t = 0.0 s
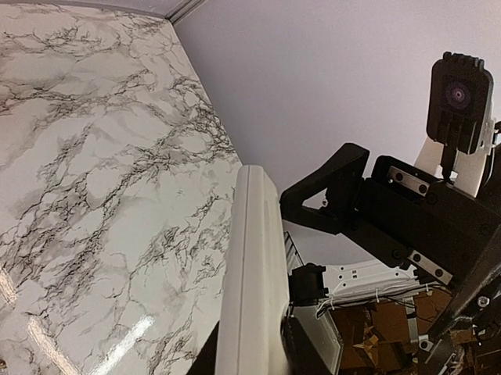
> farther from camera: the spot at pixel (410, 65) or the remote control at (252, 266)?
The spot at pixel (410, 65)
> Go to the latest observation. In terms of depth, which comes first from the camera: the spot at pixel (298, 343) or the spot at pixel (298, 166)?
The spot at pixel (298, 343)
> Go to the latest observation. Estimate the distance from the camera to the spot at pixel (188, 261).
437mm
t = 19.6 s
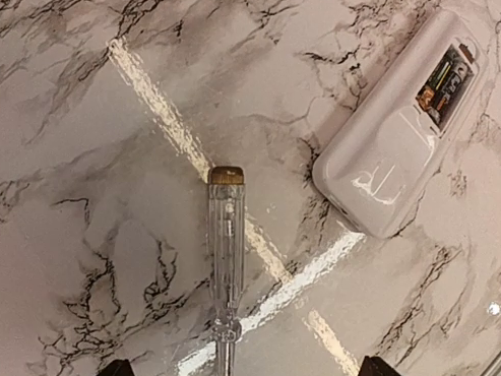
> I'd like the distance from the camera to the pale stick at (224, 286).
145mm
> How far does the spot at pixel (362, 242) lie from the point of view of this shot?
159mm
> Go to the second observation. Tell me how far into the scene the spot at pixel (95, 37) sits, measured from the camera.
129mm
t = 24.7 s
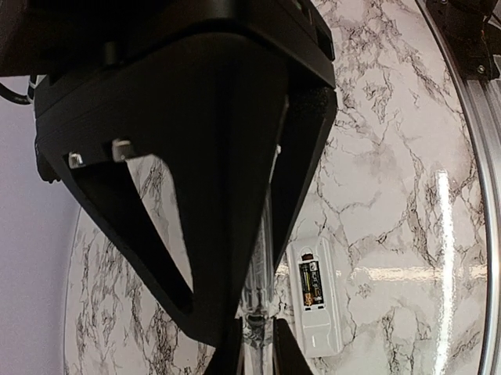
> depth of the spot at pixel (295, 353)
67mm
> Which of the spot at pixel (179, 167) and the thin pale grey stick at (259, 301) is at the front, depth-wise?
The spot at pixel (179, 167)
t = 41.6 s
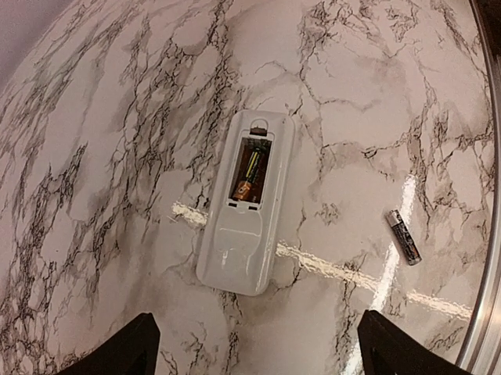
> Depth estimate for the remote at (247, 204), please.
170mm
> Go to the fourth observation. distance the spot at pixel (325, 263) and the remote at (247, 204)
67mm
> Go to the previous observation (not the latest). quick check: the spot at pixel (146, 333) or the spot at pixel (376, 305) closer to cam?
The spot at pixel (376, 305)
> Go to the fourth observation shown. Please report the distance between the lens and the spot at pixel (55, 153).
231mm
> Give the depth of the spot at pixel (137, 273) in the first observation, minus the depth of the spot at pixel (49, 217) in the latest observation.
133mm
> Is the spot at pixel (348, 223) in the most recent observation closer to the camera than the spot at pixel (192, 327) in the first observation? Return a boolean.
True
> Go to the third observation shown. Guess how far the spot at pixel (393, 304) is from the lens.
236mm
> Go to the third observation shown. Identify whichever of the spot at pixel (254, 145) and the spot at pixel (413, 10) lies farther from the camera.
The spot at pixel (413, 10)
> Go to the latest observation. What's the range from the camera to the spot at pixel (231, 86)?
223mm
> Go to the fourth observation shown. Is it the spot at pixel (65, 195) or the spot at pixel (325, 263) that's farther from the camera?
The spot at pixel (65, 195)
